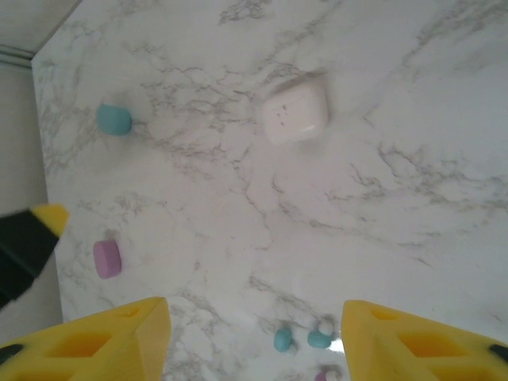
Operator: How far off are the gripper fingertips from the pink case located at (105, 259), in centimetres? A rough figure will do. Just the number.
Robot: 44
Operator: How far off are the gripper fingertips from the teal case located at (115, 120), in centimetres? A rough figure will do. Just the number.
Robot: 40
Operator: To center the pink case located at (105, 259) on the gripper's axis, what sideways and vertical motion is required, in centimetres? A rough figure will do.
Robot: 23 left, then 22 down
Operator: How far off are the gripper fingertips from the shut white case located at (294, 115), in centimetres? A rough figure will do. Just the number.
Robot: 19
